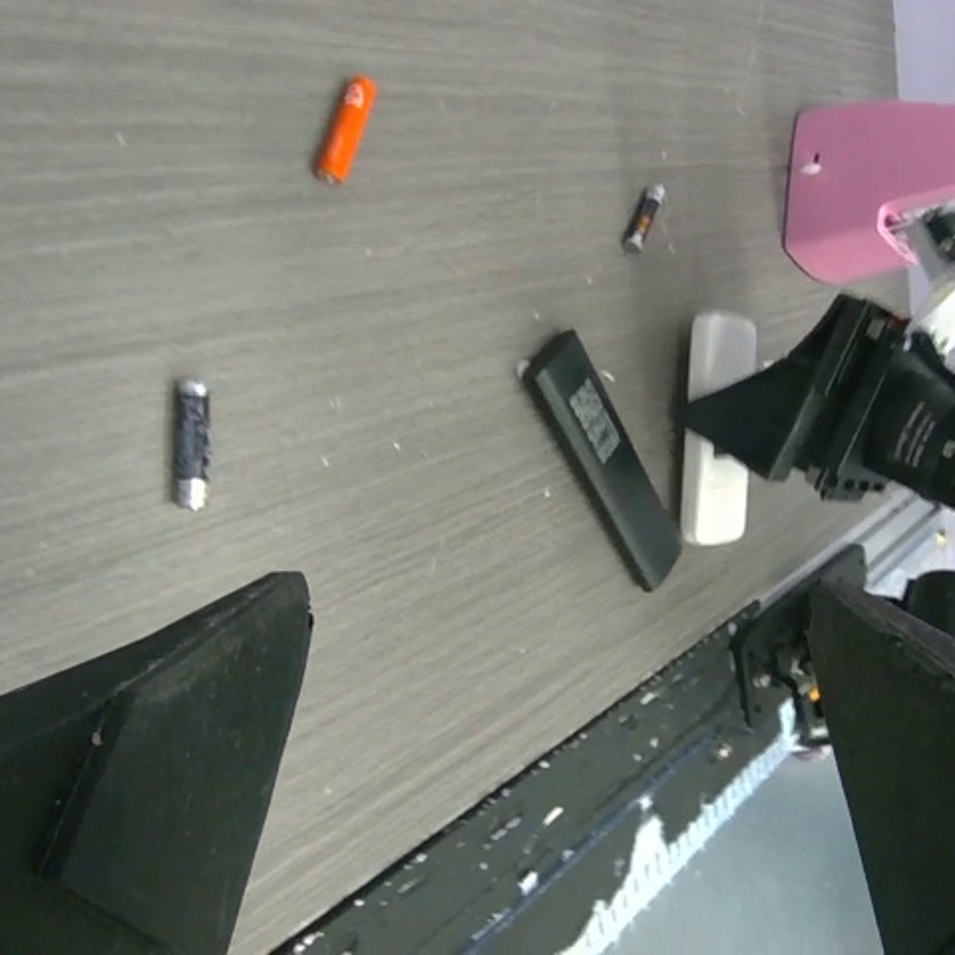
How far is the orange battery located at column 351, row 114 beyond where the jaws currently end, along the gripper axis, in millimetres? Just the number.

234

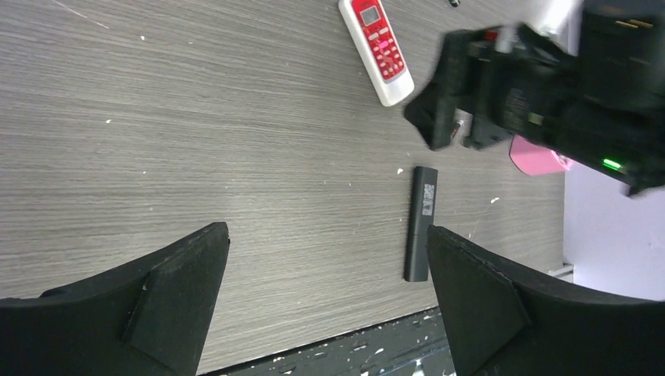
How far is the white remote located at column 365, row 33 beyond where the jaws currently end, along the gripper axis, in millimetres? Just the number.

297

